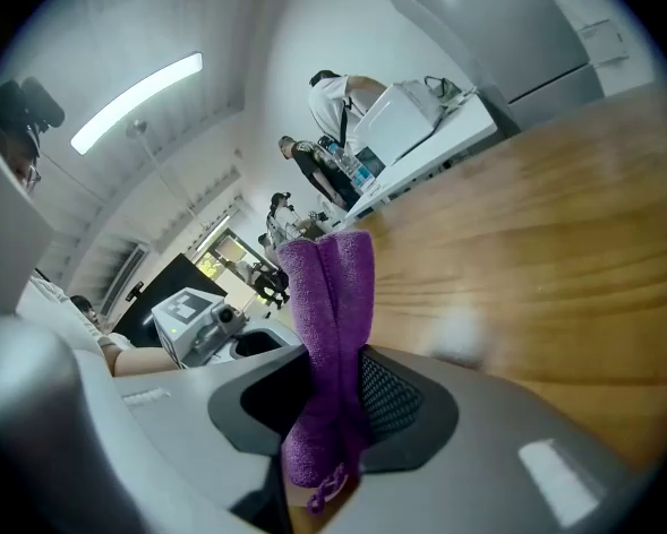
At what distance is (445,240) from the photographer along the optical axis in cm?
18.6

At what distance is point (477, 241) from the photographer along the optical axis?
14.4cm

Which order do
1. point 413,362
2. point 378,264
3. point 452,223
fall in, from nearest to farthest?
point 413,362 < point 452,223 < point 378,264

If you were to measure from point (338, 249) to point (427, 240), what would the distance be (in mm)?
173

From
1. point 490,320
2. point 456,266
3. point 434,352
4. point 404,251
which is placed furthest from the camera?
point 404,251

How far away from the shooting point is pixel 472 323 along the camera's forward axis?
0.342 feet

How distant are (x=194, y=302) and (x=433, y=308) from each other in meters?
0.275

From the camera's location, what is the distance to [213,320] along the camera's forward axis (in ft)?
0.593

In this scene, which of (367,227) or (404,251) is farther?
(367,227)

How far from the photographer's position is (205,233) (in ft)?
12.668

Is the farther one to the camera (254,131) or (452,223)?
(254,131)

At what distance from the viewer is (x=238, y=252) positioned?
4260 millimetres

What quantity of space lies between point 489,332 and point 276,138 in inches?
113.52

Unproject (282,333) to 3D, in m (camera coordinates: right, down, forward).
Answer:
(-0.060, 0.077, 0.189)

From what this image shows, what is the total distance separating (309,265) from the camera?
9.8 cm

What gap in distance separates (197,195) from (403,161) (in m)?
3.845

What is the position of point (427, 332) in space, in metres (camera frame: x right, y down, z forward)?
(0.081, 0.057, 0.132)

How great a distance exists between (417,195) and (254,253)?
15.048 ft

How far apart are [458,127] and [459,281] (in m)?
0.544

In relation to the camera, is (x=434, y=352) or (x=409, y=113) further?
(x=409, y=113)

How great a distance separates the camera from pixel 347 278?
9.9 cm

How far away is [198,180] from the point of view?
8.178 feet

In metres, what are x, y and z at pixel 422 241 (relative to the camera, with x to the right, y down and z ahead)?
(0.126, -0.036, 0.222)
